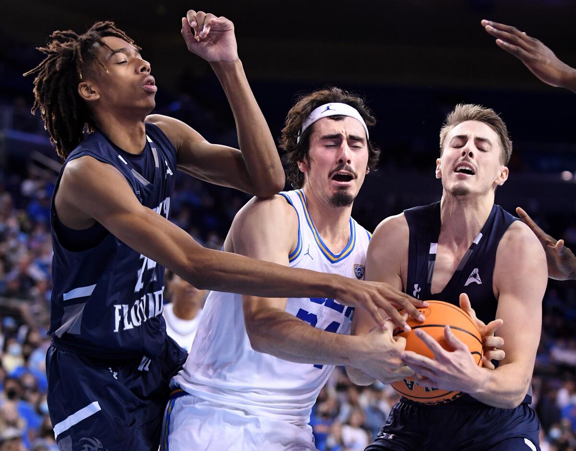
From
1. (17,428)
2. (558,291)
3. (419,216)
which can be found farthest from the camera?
(558,291)

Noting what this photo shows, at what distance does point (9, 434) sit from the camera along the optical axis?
281 inches

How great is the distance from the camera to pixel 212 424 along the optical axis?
129 inches

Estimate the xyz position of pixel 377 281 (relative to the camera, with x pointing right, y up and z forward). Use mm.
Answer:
(445, -277, 3375)

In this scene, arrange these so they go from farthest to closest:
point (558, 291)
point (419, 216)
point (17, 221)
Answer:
1. point (558, 291)
2. point (17, 221)
3. point (419, 216)

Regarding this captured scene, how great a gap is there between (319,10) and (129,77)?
14621 millimetres

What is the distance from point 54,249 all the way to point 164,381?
88 centimetres

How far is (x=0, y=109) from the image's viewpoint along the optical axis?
13.9 meters

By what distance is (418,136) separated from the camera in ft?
60.6

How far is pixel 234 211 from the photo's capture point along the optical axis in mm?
15742

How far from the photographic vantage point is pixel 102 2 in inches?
692

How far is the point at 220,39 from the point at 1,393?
6364 mm

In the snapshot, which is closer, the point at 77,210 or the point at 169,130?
the point at 77,210

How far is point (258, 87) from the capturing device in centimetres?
1930

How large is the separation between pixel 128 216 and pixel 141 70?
89 cm

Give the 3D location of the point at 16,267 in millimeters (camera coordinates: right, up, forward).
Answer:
(-4172, -641, 10414)

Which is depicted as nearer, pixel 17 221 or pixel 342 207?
pixel 342 207

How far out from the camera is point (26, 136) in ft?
47.4

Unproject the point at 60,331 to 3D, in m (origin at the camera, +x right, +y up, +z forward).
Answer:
(-1.07, -0.50, 3.19)

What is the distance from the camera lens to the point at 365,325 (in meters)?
3.28

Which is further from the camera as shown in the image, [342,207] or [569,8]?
[569,8]

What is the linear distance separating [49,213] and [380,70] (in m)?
10.9

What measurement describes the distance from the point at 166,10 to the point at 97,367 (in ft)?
52.5
